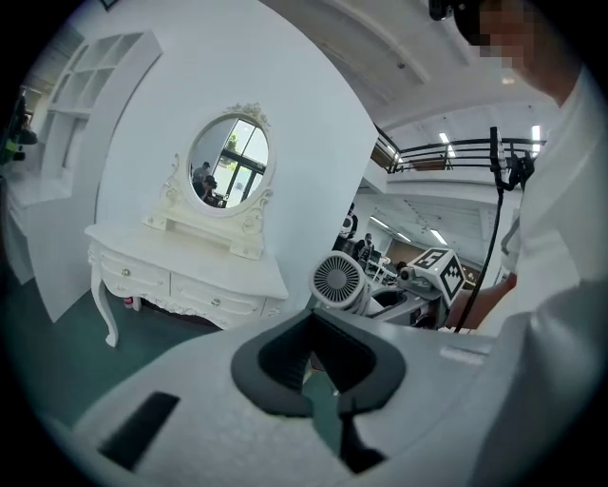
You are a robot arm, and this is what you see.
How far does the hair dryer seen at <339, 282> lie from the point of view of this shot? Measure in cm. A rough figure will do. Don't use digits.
eighteen centimetres

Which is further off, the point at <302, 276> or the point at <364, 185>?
the point at <364, 185>

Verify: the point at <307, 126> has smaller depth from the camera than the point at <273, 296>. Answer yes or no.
no

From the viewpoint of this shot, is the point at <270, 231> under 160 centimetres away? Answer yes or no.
yes

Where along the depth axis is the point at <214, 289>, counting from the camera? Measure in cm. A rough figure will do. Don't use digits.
forty-nine centimetres

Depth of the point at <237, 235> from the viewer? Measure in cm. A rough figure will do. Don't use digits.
eighty-three centimetres

